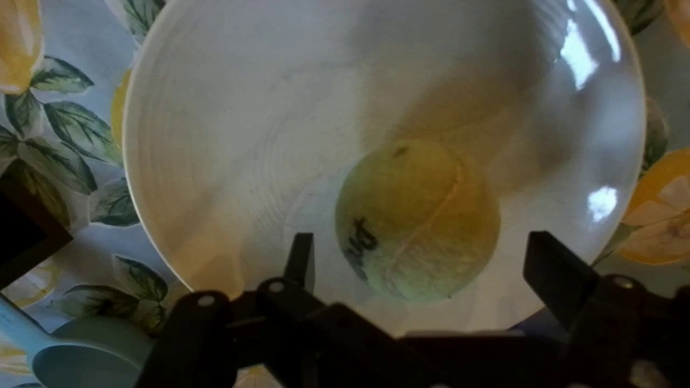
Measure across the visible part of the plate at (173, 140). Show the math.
Actual size ≈ 21.1 cm
Opposite edges: (125, 168), (640, 168)
Size in the image = 640 - 125 = 515 px
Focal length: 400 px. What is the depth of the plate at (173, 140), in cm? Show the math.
Depth = focal length * actual size / size in the image = 400 * 21.1 / 515 = 16.4 cm
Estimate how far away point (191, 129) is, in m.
0.170
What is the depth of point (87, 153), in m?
0.195
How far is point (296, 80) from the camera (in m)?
0.166
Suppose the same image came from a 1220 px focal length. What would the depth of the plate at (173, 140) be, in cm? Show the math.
Depth = focal length * actual size / size in the image = 1220 * 21.1 / 515 = 50.0 cm
